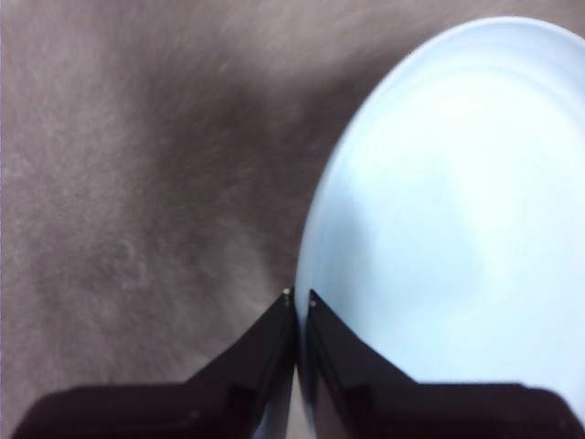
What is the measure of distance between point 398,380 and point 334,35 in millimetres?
195

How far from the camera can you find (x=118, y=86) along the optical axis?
20.9 centimetres

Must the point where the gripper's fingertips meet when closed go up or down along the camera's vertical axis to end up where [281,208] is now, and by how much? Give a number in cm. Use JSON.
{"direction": "up", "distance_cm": 3.3}

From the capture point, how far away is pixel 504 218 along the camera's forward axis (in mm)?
185

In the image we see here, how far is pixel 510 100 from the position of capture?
0.595 ft

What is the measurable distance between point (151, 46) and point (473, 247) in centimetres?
18.5

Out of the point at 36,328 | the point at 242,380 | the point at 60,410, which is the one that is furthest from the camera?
the point at 36,328

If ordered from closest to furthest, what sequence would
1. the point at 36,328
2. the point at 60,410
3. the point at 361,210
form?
the point at 60,410, the point at 361,210, the point at 36,328

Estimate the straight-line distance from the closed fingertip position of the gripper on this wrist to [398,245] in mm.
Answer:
52

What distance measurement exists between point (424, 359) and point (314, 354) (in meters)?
0.086

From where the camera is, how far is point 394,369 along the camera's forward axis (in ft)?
0.275

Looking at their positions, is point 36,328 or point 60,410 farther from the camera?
point 36,328

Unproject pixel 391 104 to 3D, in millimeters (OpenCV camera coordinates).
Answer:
(34, -43, 155)

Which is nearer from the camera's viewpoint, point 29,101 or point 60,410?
point 60,410

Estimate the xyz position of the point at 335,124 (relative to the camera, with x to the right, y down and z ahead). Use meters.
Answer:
(0.018, -0.049, 0.214)

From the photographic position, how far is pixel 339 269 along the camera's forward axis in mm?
149

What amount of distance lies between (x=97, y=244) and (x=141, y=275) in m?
0.025

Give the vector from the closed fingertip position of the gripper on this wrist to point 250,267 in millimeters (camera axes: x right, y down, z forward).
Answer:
(-23, -4, 65)

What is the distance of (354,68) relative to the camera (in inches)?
8.70

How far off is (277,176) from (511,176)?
10.7 cm

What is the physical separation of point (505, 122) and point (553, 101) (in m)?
0.031

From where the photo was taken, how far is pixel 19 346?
18.5cm

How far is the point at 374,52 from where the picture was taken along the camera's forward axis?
0.224 metres

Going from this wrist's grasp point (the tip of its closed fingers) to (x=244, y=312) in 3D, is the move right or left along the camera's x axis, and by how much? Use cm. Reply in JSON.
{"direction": "left", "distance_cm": 2.6}

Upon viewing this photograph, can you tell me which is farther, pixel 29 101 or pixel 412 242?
pixel 29 101

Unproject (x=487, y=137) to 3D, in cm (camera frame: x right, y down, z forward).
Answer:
(8.0, -3.5, 17.8)

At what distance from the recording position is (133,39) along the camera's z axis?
0.702 ft
